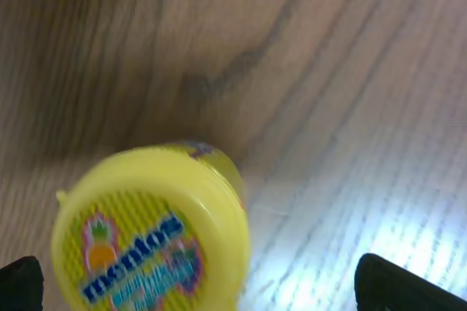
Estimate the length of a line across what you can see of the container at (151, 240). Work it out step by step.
True span ≈ 5.2 cm
Edges: (52, 243), (249, 243)
Apparent span = 249 − 52 = 197 px
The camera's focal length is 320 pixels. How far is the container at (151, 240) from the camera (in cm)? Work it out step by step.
Distance from the camera = focal length × true span / apparent span = 320 × 5.2 / 197 = 8.4 cm
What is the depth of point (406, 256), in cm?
16.1
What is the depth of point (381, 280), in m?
0.080
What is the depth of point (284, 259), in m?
0.169
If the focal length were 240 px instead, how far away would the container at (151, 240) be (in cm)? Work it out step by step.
Distance from the camera = focal length × true span / apparent span = 240 × 5.2 / 197 = 6.3 cm
